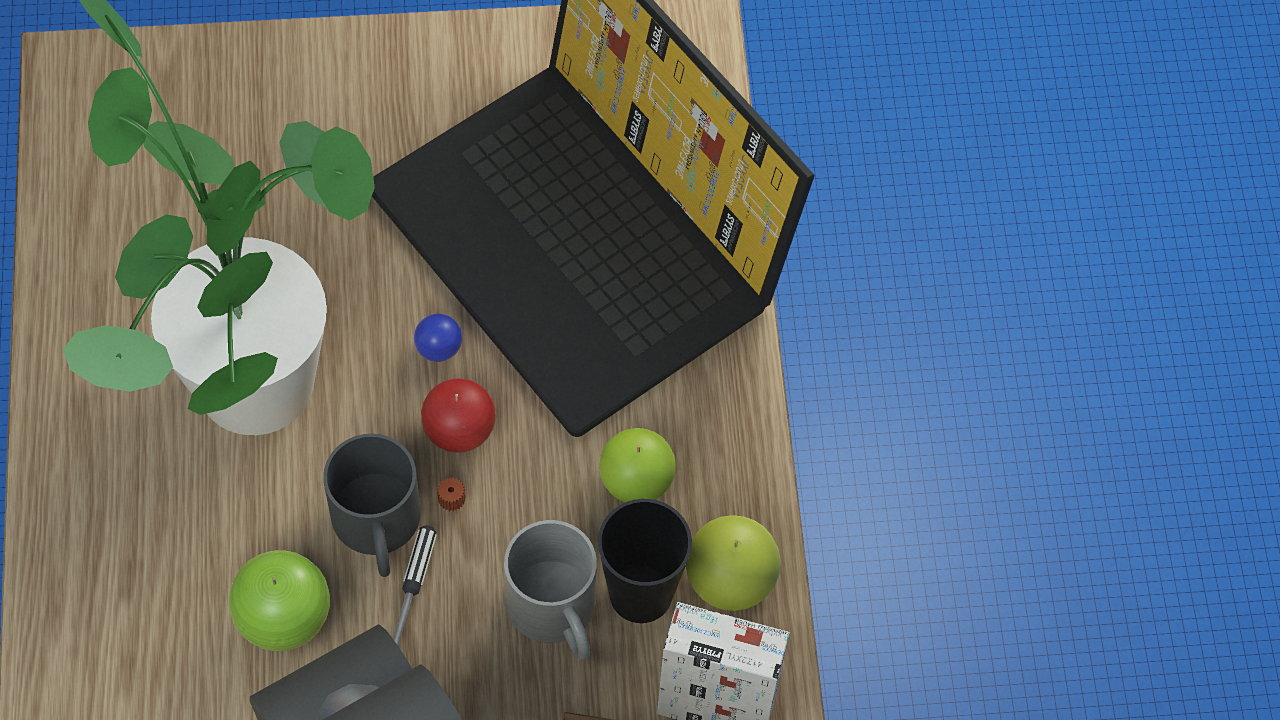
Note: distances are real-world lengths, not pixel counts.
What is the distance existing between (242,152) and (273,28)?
0.458ft

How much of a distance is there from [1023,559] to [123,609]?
3.922 feet

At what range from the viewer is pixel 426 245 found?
2309 mm

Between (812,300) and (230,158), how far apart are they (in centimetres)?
122.6

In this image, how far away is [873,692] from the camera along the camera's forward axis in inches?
113.53

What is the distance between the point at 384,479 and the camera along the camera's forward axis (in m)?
2.21

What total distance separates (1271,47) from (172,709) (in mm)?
1823

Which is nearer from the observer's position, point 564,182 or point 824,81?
point 564,182

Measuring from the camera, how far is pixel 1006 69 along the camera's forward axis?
3.27 metres

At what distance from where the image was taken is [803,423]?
3034mm

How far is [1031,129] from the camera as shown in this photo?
3231 mm

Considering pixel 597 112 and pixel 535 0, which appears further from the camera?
pixel 535 0

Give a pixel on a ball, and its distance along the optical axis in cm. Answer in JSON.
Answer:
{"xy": [438, 337], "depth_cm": 223.4}

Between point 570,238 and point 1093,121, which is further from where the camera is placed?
point 1093,121

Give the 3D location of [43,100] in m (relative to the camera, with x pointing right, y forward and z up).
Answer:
(-0.556, 2.381, 0.242)

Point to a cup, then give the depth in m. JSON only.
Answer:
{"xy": [643, 556], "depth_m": 2.166}

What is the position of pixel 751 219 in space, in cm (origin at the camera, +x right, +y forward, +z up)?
(9.7, 223.2, 12.3)

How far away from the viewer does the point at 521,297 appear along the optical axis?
2287 millimetres

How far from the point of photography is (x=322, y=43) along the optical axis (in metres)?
2.42
